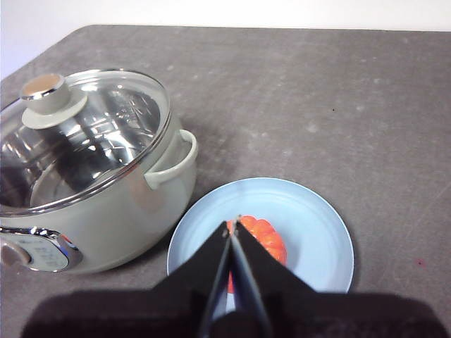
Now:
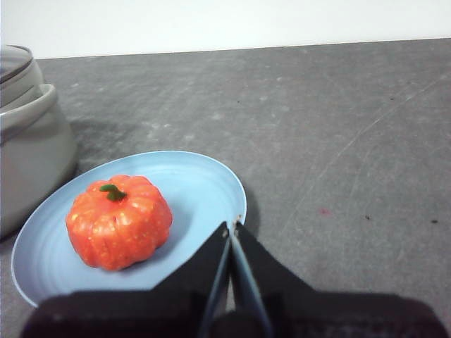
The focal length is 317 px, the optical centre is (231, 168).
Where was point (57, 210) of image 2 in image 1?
[189, 228]
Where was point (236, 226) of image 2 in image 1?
on the gripper
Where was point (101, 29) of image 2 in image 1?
out of view
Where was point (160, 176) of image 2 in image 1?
[267, 199]
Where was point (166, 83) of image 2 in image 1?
[258, 75]
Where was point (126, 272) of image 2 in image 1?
hidden
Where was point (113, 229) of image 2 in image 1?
hidden
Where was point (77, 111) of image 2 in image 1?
[178, 105]
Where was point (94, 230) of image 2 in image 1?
hidden
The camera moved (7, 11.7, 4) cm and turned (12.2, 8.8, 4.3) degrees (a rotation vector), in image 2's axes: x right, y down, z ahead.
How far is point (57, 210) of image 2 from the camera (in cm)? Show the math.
Same point in image 1: (189, 228)
Lens distortion: small
Without the rotation = (189, 228) rotated by (-12.2, -8.8, -4.3) degrees = (141, 311)
Parallax in y = 311 - 210 = 101 px
Pixels from centre = 311 - 168 = 143 px
Depth = (focal length * move down - pixels from centre * move ahead) / parallax = (317 * 11.7 - 143 * 4) / 101 = (3708.9 - 572) / 101 = 3136.9 / 101 = 31.1 cm
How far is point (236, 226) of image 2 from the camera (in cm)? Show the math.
Same point in image 1: it moves with the camera, so can't triangulate
Estimated depth ~ 12.2 cm
